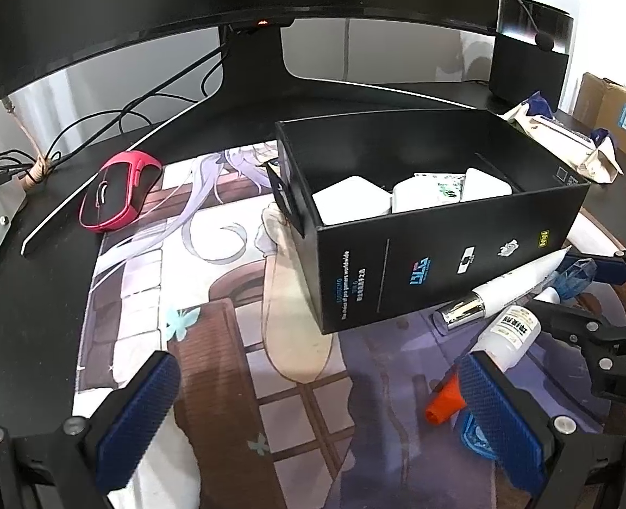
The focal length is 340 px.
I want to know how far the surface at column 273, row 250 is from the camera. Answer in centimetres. Depth: 22.5 cm.
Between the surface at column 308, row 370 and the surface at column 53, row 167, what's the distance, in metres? I'd say 0.484 m.
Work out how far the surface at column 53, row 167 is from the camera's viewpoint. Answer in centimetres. Roughly 37.8 cm from the viewpoint.
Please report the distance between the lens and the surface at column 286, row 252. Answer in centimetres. Approximately 22.3 cm.
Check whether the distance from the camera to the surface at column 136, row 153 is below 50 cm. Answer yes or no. Yes.
